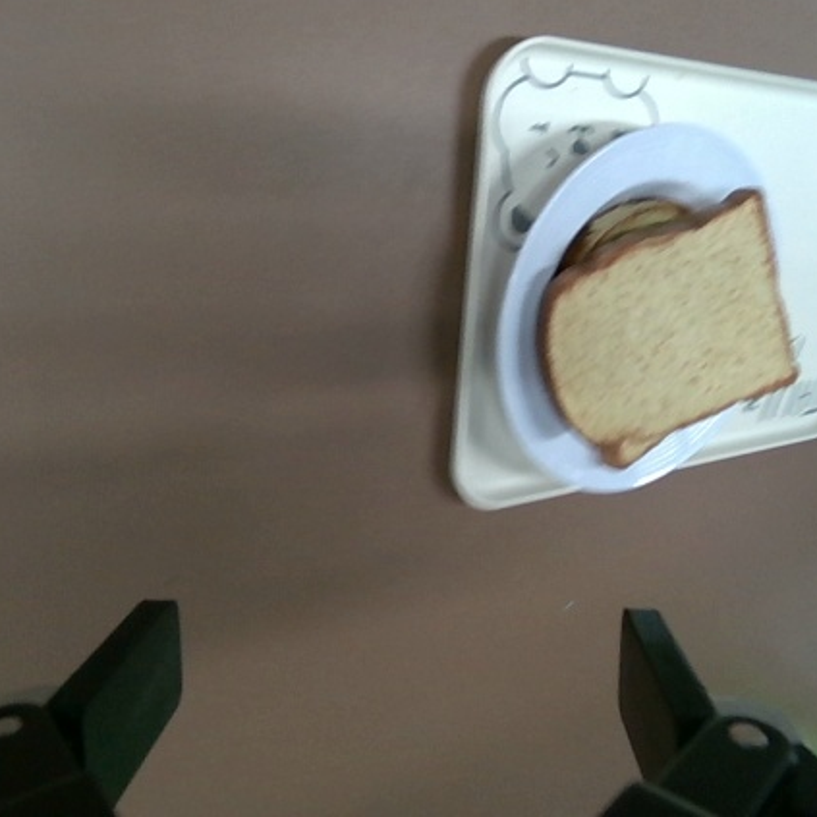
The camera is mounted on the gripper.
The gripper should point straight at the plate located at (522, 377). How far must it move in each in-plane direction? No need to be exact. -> 50 millimeters to the right; 32 millimeters up
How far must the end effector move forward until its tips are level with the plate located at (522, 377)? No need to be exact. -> approximately 248 millimeters
